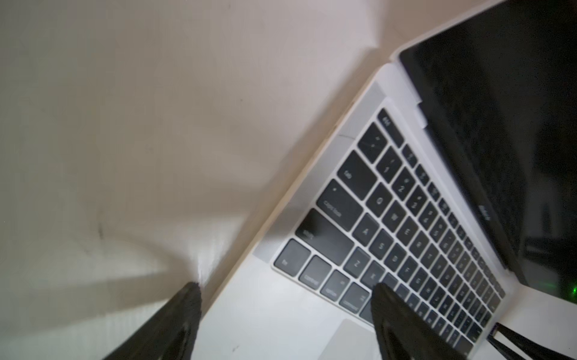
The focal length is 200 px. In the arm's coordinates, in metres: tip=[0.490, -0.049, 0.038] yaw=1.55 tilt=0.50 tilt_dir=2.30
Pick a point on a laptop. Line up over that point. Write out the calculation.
Laptop: at (401, 208)
Spot straight below the gripper: (278, 275)
Offset right in the picture ≈ 0.086 m
Offset up in the picture ≈ 0.027 m
Picture right, in the arm's axes = (cos(yaw), sin(yaw)) = (cos(1.55), sin(1.55)) = (0.021, 1.000)
Picture up, in the arm's axes = (-sin(yaw), cos(yaw)) = (-1.000, 0.021)
Move = offset right × picture right + offset up × picture up = 0.086 × (0.021, 1.000) + 0.027 × (-1.000, 0.021) = (-0.025, 0.087) m
Target = tip + move = (0.490, -0.049) + (-0.025, 0.087) = (0.465, 0.038) m
Length of the move = √((-0.025)² + 0.087²) = 0.091 m
Lined up to begin with (within 0.02 m)? 0.091 ≥ 0.02, so no
